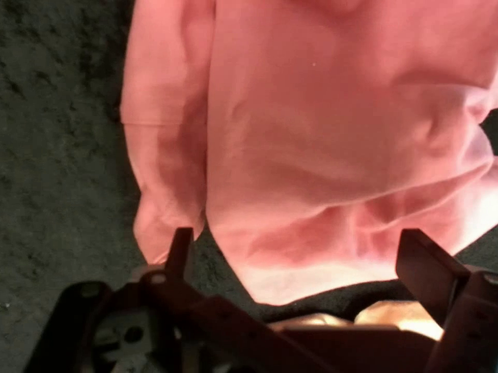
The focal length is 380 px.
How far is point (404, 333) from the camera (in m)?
0.095
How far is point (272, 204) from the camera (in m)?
0.168
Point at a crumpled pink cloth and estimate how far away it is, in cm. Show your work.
Pixel: (317, 145)
Edge pixels: (127, 153), (493, 153)
Size in pixels = 493 - 127 = 366 px
Actual size ~ 15.4 cm
Distance = focal length * actual size / size in pixels = 380 * 15.4 / 366 = 16.0 cm
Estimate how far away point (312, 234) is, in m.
0.177
